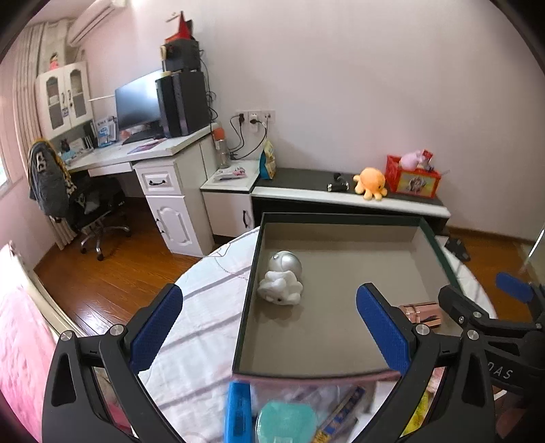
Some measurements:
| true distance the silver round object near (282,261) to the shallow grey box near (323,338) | 4.2 inches |
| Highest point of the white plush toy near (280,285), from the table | 2.0 inches |
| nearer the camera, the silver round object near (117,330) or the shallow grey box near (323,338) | the silver round object |
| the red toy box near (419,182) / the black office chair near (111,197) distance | 84.1 inches |
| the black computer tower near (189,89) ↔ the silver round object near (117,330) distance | 47.7 inches |
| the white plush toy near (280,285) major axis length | 2.6 inches |
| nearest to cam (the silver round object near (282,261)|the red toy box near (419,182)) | the silver round object |
